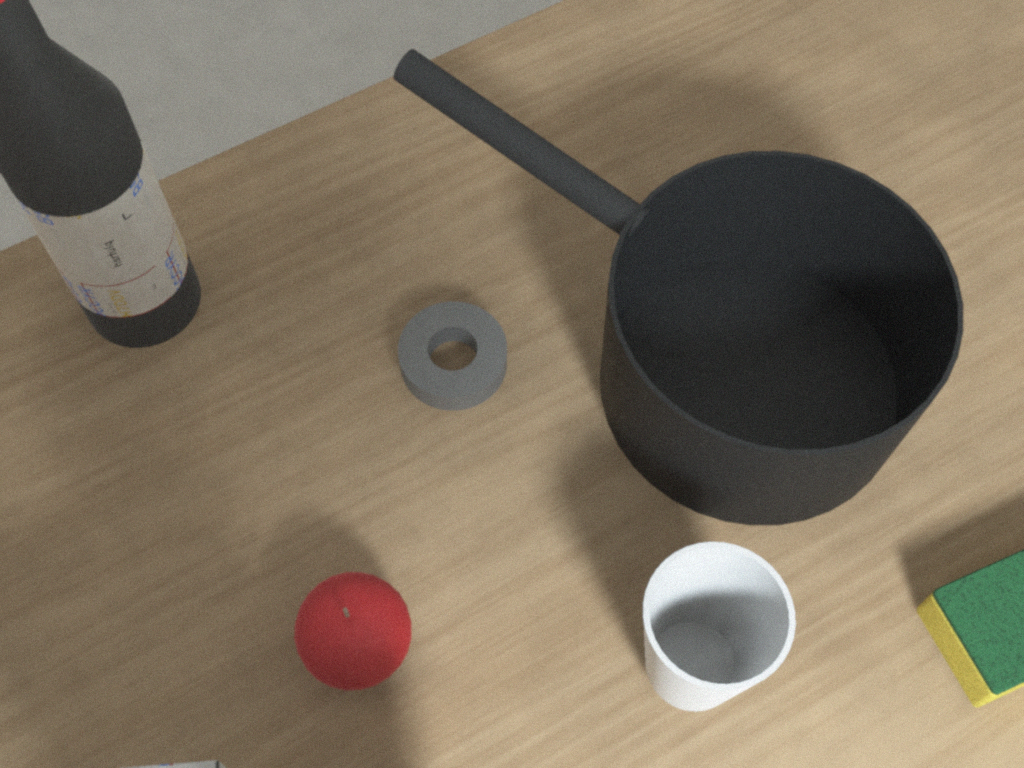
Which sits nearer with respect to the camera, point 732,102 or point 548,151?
point 548,151

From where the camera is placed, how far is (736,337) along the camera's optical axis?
81.3 cm

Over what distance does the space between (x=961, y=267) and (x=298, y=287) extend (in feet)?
1.479

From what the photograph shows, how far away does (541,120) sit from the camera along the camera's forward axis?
0.898 metres

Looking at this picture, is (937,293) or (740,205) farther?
(740,205)

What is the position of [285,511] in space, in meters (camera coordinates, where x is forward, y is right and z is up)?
(0.760, -0.139, -0.078)

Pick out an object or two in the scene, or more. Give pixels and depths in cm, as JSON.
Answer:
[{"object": "cup", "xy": [714, 624], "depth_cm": 71.9}, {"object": "pot", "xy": [750, 317], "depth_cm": 82.0}]

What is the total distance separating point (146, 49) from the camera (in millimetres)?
1802

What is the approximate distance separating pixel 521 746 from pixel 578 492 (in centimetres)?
15.8

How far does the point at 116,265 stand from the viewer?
72.6 centimetres

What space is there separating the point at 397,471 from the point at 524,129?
22.4 cm

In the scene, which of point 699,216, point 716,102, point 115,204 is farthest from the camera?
point 716,102

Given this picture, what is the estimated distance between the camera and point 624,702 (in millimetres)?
708

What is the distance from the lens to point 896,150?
888mm

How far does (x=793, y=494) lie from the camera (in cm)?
70.9

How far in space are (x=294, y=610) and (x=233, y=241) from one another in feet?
0.878

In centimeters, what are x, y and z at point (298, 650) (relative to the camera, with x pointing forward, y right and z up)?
(68.2, -11.8, -14.7)

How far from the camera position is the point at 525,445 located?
2.562 feet
